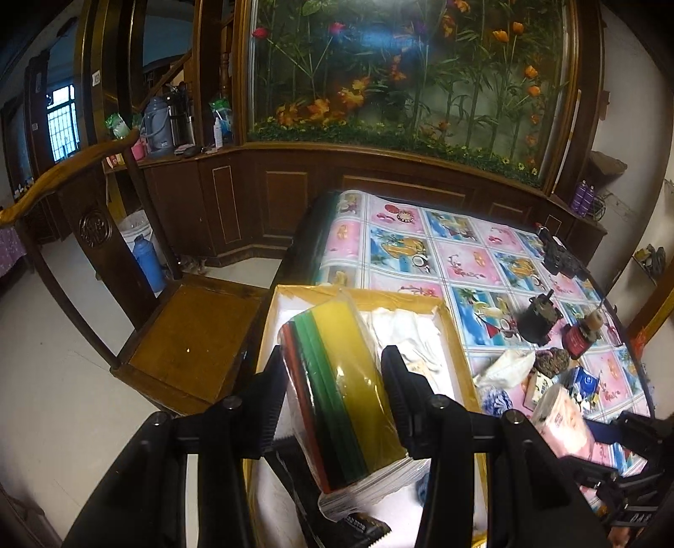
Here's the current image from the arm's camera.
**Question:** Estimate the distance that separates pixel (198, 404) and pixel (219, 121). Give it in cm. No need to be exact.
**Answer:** roughly 134 centimeters

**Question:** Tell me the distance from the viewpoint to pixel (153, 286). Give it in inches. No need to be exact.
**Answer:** roughly 51 inches

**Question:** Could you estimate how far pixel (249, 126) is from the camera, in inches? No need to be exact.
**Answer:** roughly 46 inches

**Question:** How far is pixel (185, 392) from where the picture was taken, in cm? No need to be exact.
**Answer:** roughly 50 centimeters

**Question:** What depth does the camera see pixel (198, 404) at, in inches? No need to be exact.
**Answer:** roughly 19 inches

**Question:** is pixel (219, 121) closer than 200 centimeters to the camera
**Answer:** yep

